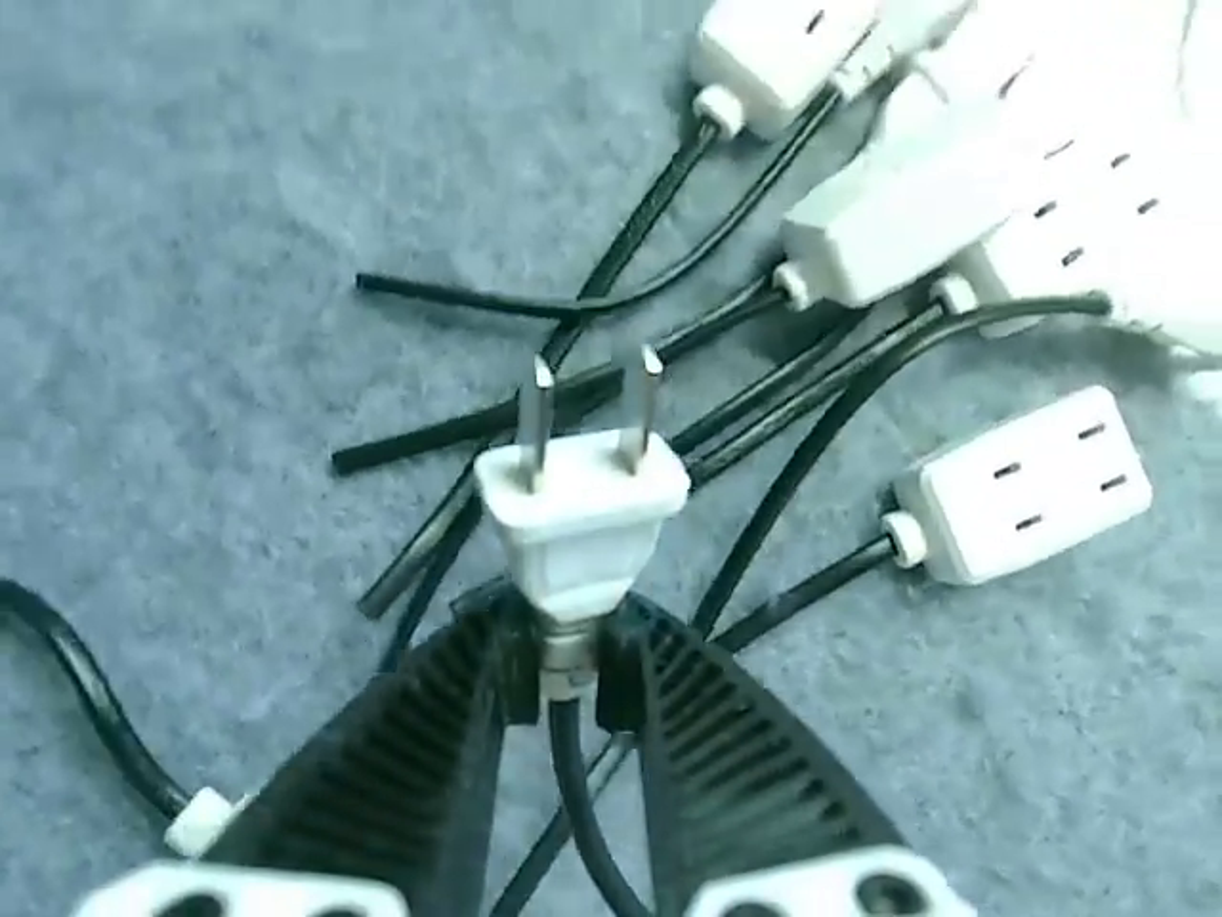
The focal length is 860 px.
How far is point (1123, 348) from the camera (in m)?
0.212
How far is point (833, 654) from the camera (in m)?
0.195
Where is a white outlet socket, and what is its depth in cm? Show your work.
Location: (1022, 488)
Edge pixels: (928, 533), (1132, 444)
Apparent size = √((1132 - 928)² + (533 - 444)²) = 223 px
True size ≈ 4.9 cm
Depth = focal length · true size / apparent size = 860 · 4.9 / 223 = 18.9 cm
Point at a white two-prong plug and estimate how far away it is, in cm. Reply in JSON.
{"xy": [579, 501], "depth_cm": 10.6}
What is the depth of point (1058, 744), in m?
0.200
